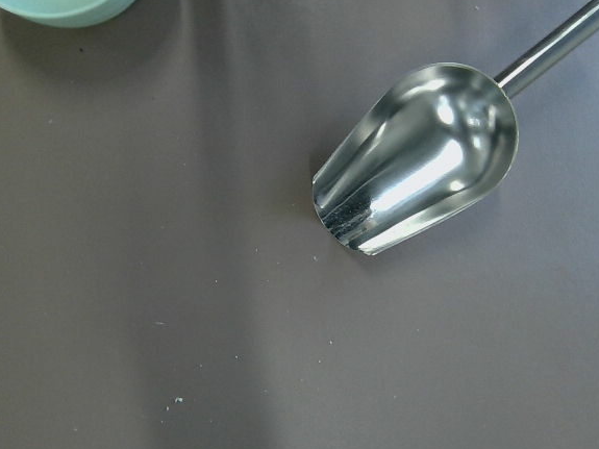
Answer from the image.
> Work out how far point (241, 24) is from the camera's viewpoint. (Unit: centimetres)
36.6
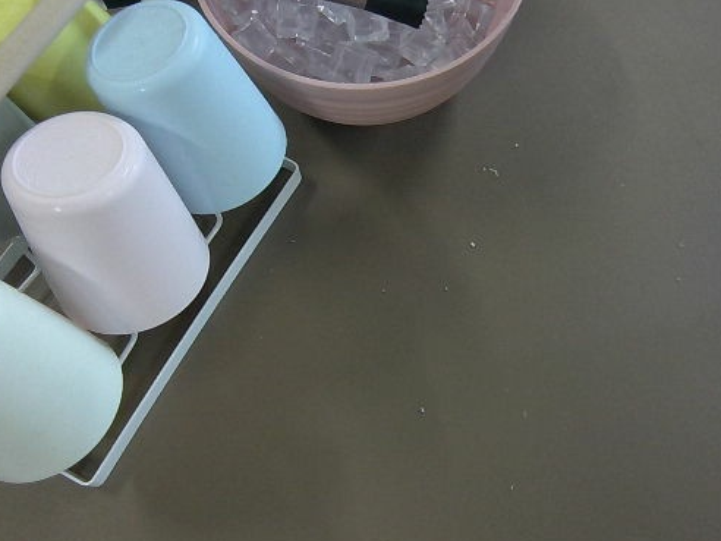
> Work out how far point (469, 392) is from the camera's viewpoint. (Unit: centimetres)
40.0
